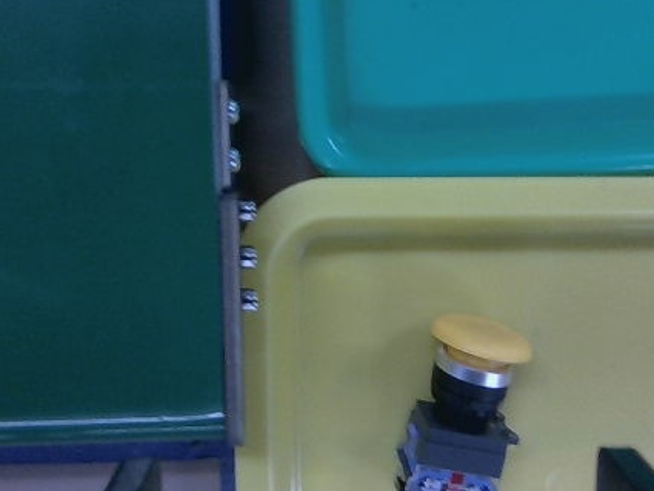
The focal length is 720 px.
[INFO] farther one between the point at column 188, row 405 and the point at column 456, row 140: The point at column 456, row 140.
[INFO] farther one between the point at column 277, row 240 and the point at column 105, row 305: The point at column 277, row 240.
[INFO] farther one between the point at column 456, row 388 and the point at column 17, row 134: The point at column 456, row 388.
